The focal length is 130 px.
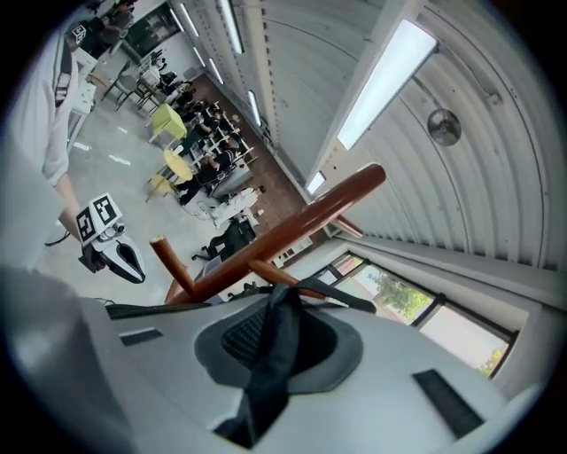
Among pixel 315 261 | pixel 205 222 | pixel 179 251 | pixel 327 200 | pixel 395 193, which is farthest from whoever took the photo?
pixel 315 261

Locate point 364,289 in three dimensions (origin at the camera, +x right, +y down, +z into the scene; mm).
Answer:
(1404, 1120, 2006)

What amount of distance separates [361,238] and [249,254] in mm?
3311

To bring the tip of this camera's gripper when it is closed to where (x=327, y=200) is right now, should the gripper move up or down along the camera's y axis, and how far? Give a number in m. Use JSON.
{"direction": "up", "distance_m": 0.082}

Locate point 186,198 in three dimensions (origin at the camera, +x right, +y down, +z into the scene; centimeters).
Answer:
(-201.7, -56.9, 234.3)

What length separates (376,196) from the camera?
5.929ft

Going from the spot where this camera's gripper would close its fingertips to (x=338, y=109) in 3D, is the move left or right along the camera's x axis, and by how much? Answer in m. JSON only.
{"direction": "right", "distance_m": 0.608}

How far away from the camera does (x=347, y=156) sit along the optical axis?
1884 mm

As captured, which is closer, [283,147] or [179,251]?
[179,251]

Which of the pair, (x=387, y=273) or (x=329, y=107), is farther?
(x=387, y=273)

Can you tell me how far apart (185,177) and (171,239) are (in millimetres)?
990

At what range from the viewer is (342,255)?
141.34 inches

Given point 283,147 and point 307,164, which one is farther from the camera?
point 283,147

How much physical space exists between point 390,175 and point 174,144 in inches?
171.32

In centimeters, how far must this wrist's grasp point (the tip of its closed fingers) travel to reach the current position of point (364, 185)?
14.9

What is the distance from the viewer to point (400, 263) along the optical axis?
153.1 centimetres

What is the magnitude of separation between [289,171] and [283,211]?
4.649ft

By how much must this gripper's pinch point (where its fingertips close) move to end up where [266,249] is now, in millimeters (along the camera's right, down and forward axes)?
(-13, -28, 34)

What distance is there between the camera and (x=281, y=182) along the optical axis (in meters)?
4.690

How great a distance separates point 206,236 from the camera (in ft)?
8.795

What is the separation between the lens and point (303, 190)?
4.423 m

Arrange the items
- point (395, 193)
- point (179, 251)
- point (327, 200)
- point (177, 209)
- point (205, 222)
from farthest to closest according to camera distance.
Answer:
point (205, 222), point (177, 209), point (179, 251), point (395, 193), point (327, 200)

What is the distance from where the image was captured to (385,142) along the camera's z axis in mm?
1124

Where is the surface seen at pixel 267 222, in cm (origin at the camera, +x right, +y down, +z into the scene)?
(-59.5, -13.4, 469.3)

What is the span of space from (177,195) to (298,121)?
3037 millimetres

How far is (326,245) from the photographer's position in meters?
4.236

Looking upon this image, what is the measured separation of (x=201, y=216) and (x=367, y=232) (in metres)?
3.890
